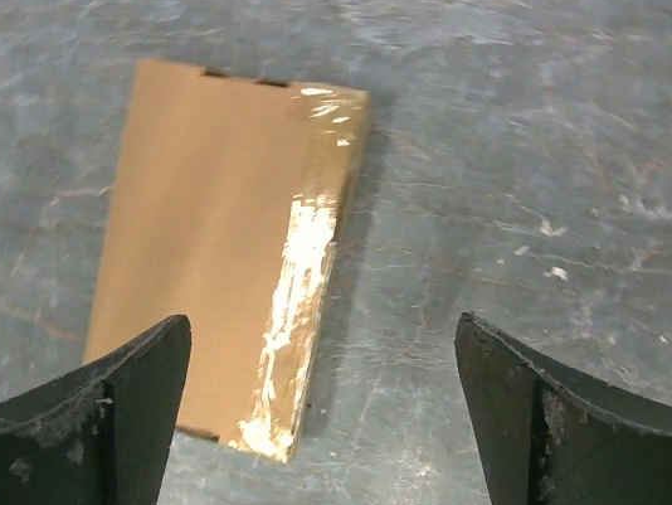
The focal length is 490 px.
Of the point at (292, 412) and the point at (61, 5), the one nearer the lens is the point at (292, 412).
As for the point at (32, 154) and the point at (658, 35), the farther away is the point at (32, 154).
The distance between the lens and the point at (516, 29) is 27 centimeters.
